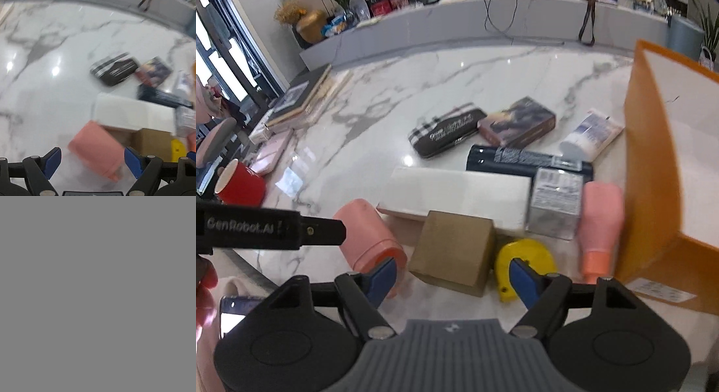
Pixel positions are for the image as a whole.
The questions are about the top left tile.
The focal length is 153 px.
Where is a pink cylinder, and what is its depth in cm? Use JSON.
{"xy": [97, 154], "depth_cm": 19.3}
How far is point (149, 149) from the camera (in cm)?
21.2
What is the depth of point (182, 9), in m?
1.197
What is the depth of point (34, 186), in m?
0.066
